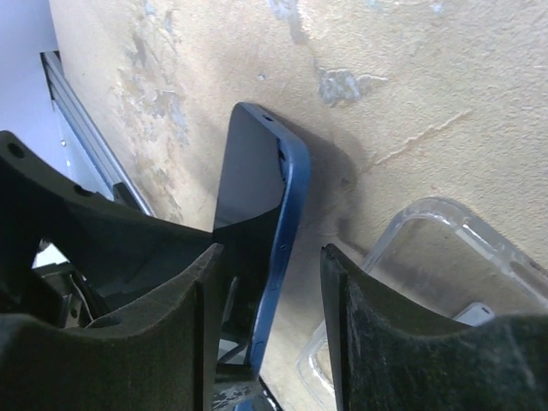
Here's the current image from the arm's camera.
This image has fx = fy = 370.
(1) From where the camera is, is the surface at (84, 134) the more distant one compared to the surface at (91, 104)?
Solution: Yes
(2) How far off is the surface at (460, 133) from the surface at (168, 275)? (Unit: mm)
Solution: 160
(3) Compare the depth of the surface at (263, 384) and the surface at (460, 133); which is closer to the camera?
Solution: surface at (460, 133)
